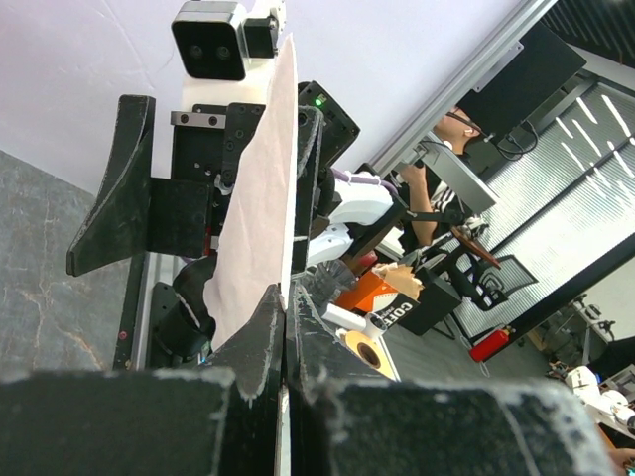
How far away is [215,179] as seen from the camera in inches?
11.04

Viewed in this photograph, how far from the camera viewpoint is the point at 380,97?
2.475 feet

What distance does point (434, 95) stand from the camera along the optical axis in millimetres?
780

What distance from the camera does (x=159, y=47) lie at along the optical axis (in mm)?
610

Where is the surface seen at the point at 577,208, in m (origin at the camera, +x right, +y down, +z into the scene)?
(2.369, -0.267, 4.036)

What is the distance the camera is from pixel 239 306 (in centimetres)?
15.5

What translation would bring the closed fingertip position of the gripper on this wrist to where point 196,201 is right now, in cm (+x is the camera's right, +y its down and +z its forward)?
(-6.7, -4.2, 12.4)

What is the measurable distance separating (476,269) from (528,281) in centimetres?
42.9

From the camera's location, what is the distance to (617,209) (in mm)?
3869

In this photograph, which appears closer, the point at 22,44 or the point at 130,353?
the point at 130,353

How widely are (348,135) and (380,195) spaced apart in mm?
264

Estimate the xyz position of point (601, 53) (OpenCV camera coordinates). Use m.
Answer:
(2.762, -1.807, 4.318)

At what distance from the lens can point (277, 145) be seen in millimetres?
146

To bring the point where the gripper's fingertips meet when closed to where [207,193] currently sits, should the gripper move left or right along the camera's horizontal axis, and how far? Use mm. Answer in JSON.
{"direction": "left", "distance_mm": 60}

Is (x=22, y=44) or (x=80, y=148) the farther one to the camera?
(x=80, y=148)

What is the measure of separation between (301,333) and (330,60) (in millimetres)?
667

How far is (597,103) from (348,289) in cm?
441.8

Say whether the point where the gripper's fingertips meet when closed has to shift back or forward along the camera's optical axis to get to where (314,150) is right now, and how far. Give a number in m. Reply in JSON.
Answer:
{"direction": "forward", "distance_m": 0.105}

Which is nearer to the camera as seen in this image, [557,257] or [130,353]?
[130,353]

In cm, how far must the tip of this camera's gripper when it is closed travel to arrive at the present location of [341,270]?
77.8

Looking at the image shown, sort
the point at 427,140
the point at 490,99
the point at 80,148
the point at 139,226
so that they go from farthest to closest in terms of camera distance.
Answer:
the point at 427,140 → the point at 490,99 → the point at 80,148 → the point at 139,226

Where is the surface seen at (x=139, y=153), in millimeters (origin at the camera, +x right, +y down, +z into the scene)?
(-106, -50, 247)

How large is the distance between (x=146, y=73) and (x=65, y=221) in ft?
0.818

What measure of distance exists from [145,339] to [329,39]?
51.7 cm

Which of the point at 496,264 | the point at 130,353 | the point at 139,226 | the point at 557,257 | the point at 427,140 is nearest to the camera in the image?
the point at 139,226

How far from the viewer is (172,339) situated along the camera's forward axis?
0.523 meters

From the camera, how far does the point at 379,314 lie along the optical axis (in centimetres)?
94.7
